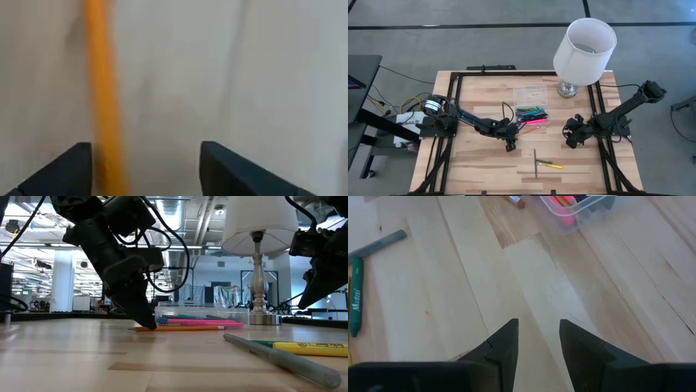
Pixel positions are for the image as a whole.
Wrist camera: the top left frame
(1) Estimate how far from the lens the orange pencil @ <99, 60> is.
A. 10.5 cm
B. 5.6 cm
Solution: A
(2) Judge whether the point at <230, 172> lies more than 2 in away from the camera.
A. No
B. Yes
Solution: B
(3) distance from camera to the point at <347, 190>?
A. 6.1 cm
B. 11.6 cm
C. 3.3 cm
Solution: B
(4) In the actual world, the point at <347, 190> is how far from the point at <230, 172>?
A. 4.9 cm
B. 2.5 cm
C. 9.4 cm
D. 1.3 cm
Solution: A
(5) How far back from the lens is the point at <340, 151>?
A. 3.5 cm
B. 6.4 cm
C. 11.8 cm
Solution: C
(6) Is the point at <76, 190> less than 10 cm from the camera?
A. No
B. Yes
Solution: B
